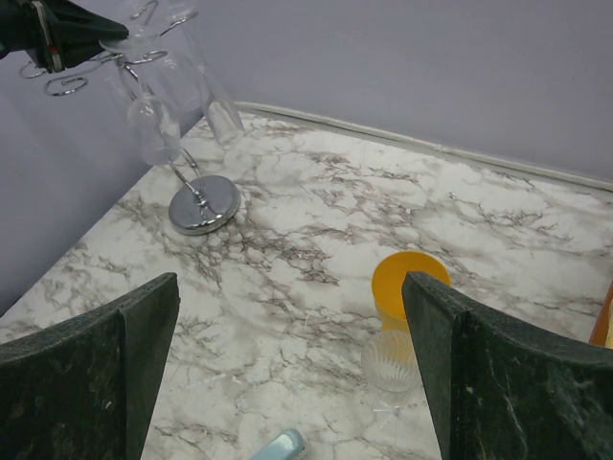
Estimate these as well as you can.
With respect to the fingers, the yellow cup seen at column 390, row 272 is located on the right.
The yellow cup seen at column 390, row 272 lies ahead of the gripper tips, along the gripper axis, by 149 mm.
